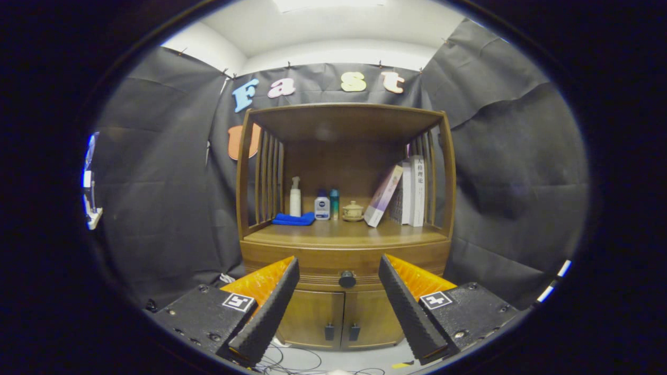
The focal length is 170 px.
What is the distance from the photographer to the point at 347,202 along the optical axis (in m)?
0.71

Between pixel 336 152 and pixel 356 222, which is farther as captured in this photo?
pixel 336 152

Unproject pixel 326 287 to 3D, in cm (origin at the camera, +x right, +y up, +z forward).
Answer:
(-2.0, -27.8, 34.7)

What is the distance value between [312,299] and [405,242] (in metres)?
0.29

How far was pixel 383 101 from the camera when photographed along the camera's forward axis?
3.698 ft

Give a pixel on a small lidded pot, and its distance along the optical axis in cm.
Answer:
(353, 211), 63.0 cm

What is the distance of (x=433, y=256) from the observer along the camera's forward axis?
33.8cm

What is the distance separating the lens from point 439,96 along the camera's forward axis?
91.1 cm

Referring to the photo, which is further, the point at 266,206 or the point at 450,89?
the point at 450,89

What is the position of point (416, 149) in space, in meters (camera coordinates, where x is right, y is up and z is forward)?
(0.308, 0.167, 0.571)

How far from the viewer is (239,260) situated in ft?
3.37

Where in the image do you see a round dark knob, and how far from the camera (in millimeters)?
(347,279), 313 millimeters

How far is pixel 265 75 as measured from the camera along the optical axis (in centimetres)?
115.5

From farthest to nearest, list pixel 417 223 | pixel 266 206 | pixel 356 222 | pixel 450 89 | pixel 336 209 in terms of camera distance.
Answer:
1. pixel 450 89
2. pixel 336 209
3. pixel 356 222
4. pixel 266 206
5. pixel 417 223

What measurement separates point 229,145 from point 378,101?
1173 millimetres

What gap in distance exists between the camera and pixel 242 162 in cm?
36.9

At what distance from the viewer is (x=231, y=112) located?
3.498ft

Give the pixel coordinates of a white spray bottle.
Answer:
(295, 202)

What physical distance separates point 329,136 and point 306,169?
19.2cm

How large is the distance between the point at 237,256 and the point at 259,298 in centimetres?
128.0

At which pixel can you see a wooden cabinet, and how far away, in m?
(345,247), 0.361 m
